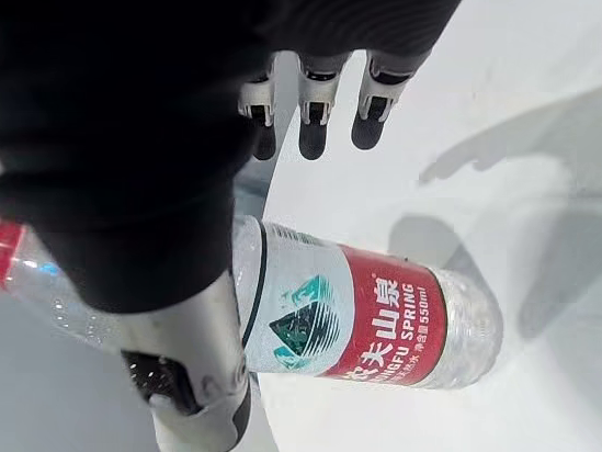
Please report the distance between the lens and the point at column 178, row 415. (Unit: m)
Depth: 0.068 metres.
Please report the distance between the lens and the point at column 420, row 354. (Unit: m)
Depth: 0.153 metres.
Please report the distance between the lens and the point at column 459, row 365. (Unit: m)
Depth: 0.157 metres.
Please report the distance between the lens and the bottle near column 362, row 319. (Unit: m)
Depth: 0.140 metres.
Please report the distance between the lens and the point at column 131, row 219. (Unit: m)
Depth: 0.049 metres.
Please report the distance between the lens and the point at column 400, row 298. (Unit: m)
Depth: 0.151 metres.
